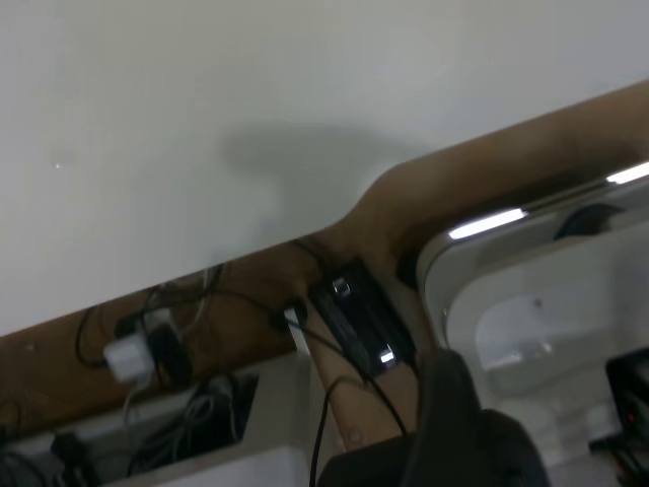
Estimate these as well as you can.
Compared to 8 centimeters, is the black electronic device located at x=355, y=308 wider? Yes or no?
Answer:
yes
